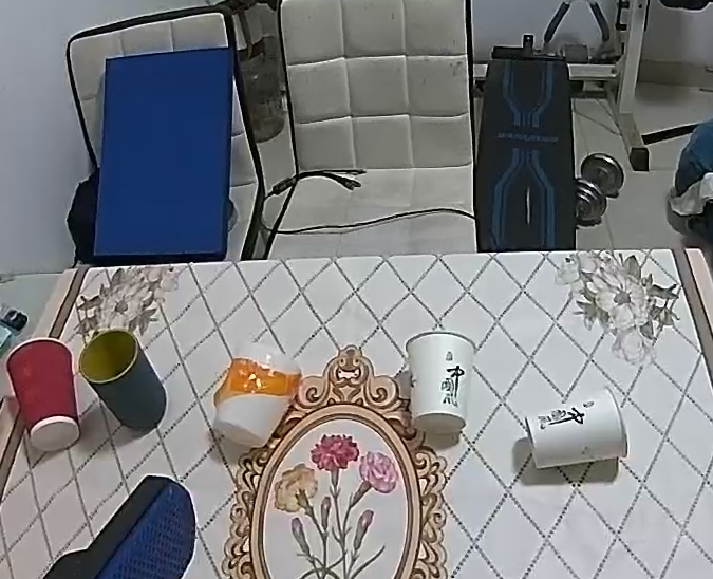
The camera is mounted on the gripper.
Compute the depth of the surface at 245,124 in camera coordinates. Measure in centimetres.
About 144.8 centimetres from the camera.

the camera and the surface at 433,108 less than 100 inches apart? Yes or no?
Yes.

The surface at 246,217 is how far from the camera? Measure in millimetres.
Maybe 1438 millimetres.

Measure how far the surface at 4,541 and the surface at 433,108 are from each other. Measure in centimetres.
Somewhere around 117.6 centimetres.

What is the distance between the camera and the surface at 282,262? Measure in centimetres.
The depth is 87.1 centimetres.

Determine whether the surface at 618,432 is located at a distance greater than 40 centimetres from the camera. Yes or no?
Yes.

